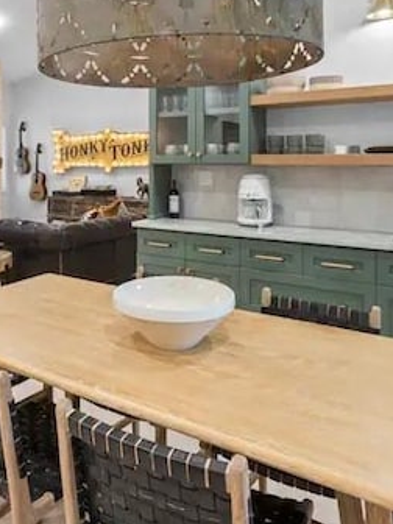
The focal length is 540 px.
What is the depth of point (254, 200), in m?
3.76
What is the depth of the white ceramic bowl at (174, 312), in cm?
167.4
